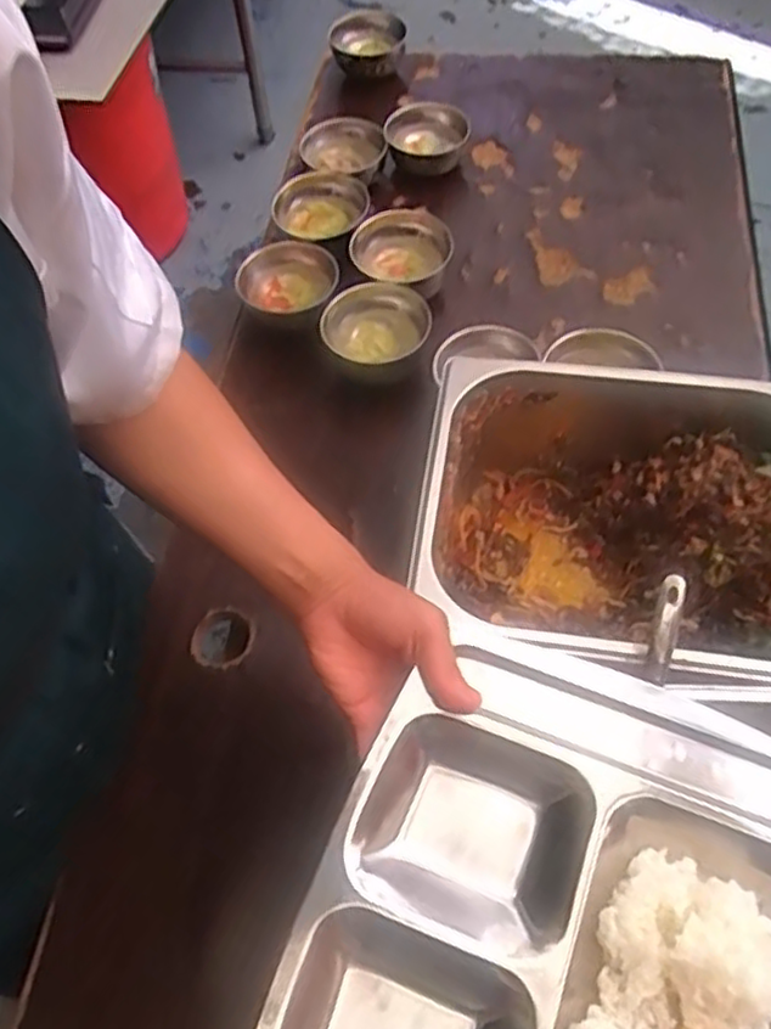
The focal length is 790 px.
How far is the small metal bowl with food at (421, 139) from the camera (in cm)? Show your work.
Opposite edges: (383, 134), (470, 134)
True span ~ 11.7 cm
Apparent span = 470 - 383 = 87 px
Depth = focal length * true span / apparent span = 790 * 11.7 / 87 = 106.2 cm
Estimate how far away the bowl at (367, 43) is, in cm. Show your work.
Opposite edges: (328, 40), (405, 40)
True span ~ 11.5 cm
Apparent span = 405 - 328 = 77 px
Depth = focal length * true span / apparent span = 790 * 11.5 / 77 = 118.0 cm
